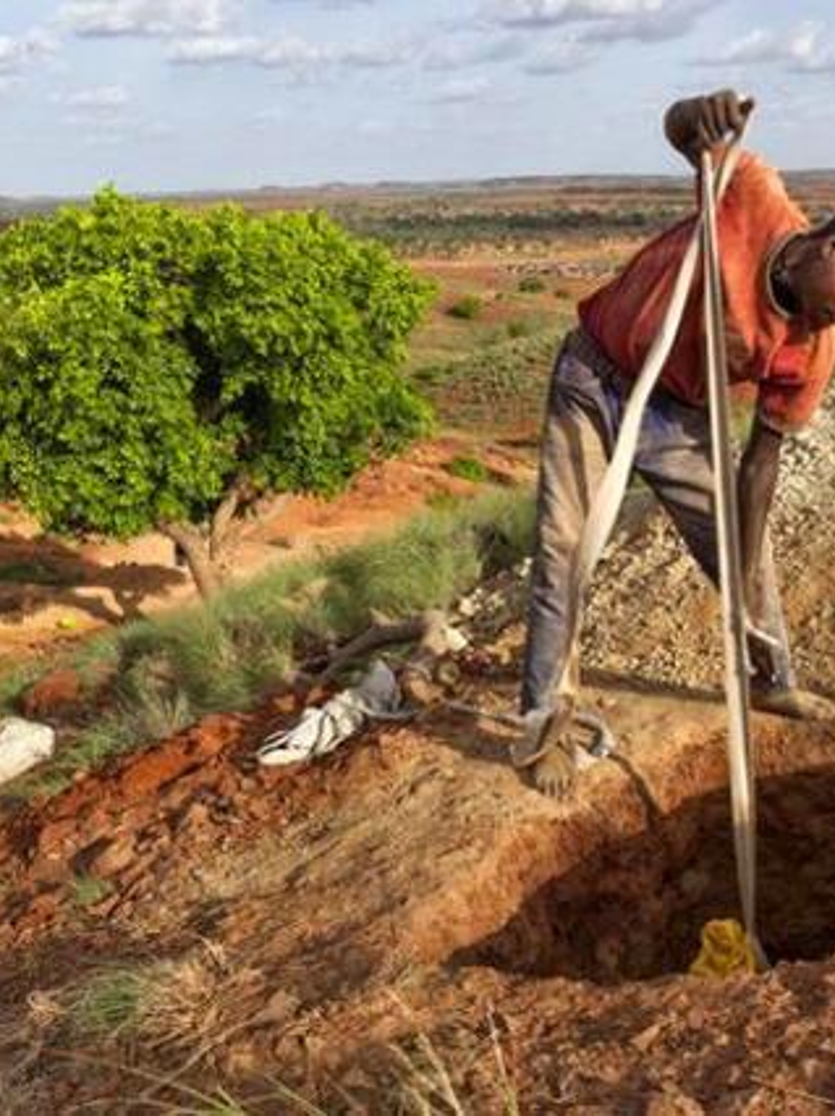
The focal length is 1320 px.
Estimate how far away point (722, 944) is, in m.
3.205
